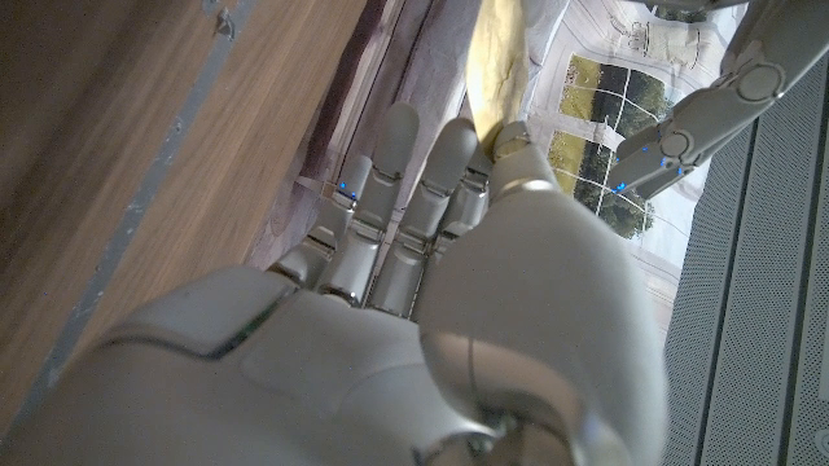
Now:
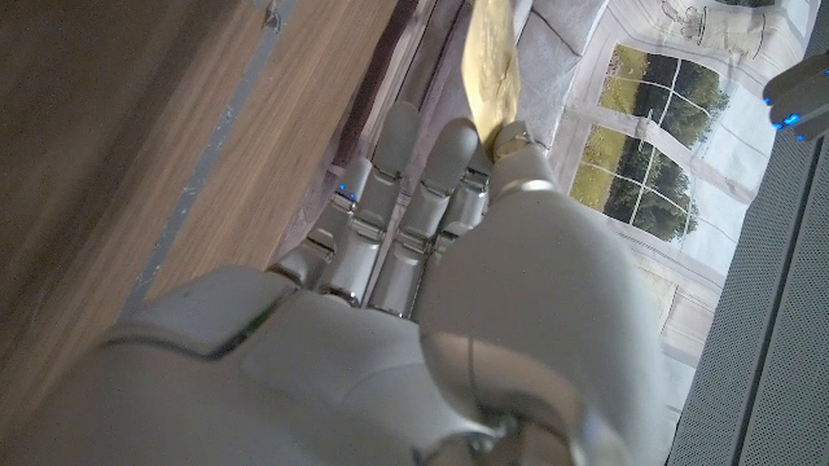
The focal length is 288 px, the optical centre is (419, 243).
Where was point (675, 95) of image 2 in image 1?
[627, 102]
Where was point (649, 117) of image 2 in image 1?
[605, 122]
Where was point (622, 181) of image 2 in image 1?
[584, 184]
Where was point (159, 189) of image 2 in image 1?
[99, 207]
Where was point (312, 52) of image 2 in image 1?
[272, 61]
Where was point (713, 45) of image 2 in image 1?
[657, 57]
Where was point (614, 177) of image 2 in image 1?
[577, 180]
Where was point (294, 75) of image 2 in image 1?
[253, 85]
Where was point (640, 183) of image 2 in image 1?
[601, 184]
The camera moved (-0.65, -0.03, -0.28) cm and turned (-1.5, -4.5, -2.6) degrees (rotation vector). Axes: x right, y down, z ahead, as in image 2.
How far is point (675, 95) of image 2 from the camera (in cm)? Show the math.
Same point in image 1: (627, 102)
Lens distortion: small, but non-square pixels can throw off triangulation
Depth ~ 57.0 cm
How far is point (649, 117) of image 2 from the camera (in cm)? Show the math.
Same point in image 1: (605, 122)
Lens distortion: small, but non-square pixels can throw off triangulation
Depth ~ 56.1 cm
